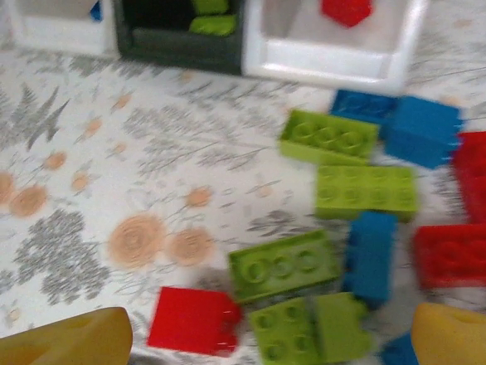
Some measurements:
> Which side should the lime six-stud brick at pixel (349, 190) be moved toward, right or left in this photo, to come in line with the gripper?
left
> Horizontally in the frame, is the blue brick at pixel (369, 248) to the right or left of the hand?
right
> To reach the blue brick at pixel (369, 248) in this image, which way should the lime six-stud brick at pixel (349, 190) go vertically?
down
